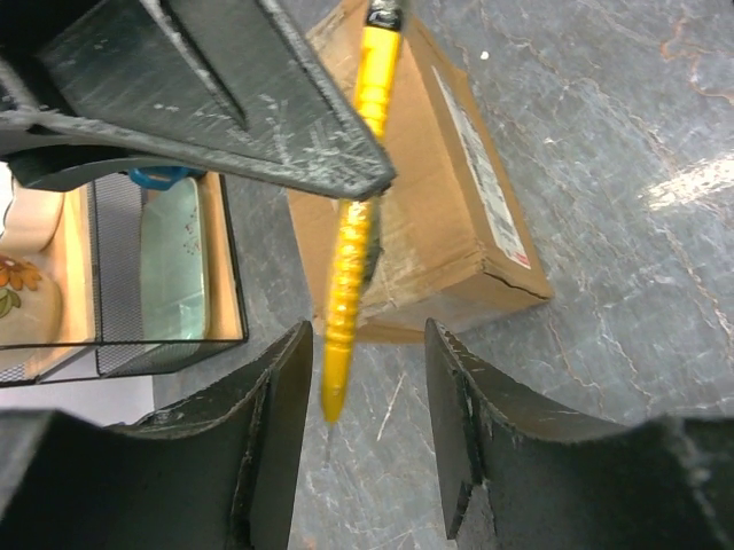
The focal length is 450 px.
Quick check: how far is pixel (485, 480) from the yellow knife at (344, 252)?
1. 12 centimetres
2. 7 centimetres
2.
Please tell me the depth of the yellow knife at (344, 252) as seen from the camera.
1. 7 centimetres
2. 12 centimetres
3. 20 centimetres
2.
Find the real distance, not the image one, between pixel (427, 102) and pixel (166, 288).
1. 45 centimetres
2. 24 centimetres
1.
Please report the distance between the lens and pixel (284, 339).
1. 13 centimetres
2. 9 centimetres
1.
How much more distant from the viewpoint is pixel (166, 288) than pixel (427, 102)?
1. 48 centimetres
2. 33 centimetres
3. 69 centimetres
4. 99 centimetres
2.
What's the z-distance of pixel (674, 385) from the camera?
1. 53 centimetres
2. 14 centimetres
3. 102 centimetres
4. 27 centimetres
4.
